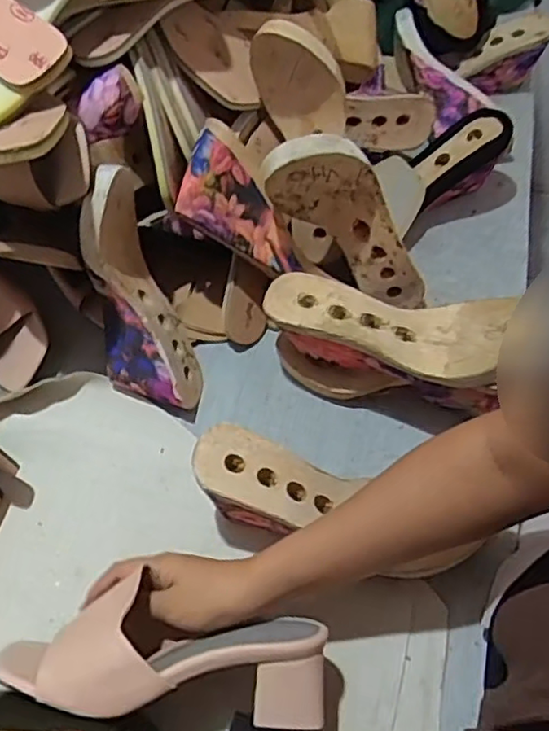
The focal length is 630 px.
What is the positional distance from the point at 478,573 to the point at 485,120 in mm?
467

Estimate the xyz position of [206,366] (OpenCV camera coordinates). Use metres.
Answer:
(-0.070, 0.001, 0.641)

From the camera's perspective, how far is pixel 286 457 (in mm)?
527

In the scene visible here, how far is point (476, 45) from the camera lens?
0.80 m

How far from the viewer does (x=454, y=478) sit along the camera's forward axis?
41.6cm

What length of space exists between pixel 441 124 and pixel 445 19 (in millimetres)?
154

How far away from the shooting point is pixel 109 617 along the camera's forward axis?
1.451 feet

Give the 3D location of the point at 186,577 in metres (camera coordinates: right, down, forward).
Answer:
(-0.065, 0.155, 0.465)

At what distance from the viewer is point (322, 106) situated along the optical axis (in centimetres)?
58.7

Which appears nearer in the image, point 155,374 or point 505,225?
point 155,374

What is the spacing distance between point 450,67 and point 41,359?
610 mm

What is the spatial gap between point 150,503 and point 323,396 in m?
0.19

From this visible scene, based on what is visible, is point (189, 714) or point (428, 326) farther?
point (428, 326)

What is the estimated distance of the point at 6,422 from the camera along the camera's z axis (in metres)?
0.60

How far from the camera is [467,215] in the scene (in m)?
0.74

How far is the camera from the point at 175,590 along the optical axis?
46.1 centimetres

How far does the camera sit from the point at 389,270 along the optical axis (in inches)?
24.74

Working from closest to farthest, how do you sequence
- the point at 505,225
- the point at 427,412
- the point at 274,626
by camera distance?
the point at 274,626
the point at 427,412
the point at 505,225

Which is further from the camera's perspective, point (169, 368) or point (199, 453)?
point (169, 368)

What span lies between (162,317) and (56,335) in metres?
0.12

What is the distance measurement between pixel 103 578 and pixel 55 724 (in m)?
0.10

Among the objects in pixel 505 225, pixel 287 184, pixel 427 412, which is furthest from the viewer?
pixel 505 225

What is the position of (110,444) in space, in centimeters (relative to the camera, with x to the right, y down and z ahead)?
(-15.9, 7.6, 60.5)
